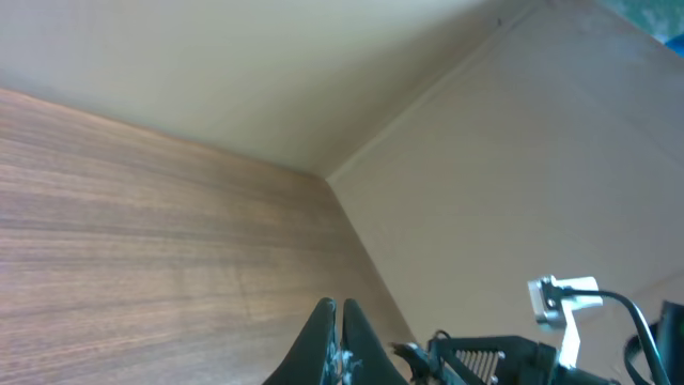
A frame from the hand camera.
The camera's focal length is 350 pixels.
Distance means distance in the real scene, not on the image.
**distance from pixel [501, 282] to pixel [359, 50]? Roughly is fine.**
roughly 61 cm

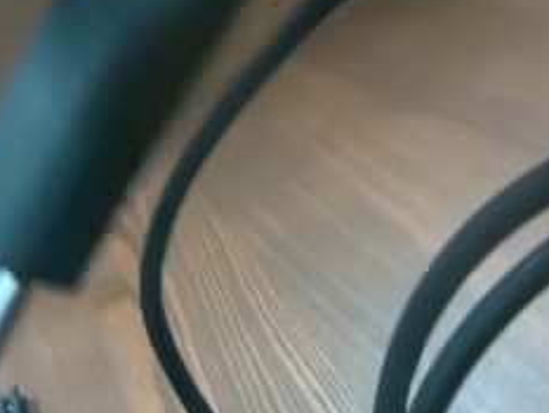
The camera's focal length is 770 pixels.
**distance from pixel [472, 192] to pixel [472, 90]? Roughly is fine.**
roughly 17 cm

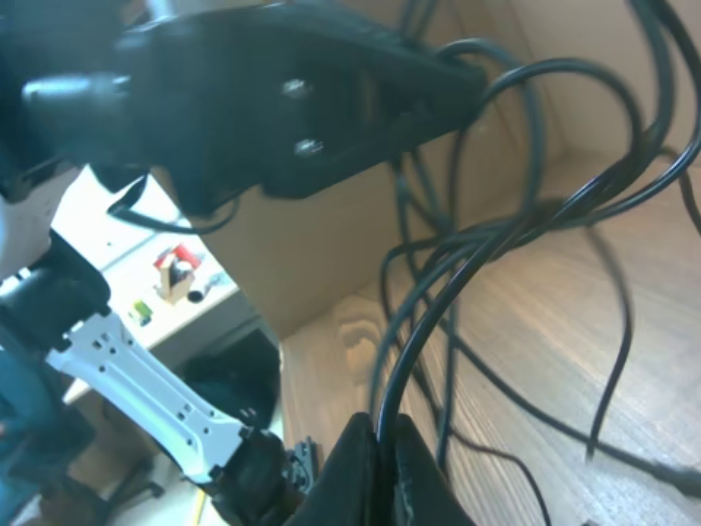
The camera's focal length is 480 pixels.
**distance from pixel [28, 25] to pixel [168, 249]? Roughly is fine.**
roughly 225 cm

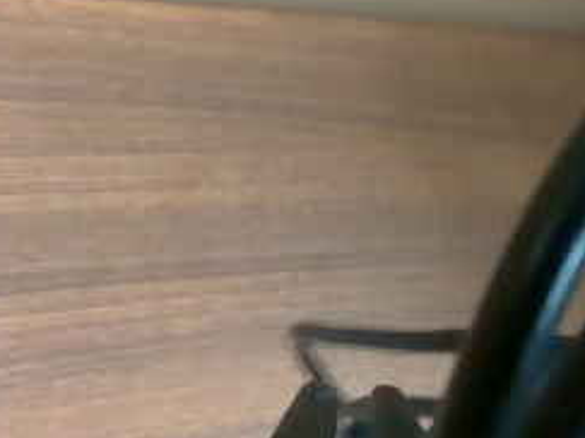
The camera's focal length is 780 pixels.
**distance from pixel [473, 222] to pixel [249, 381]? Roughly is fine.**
roughly 24 cm

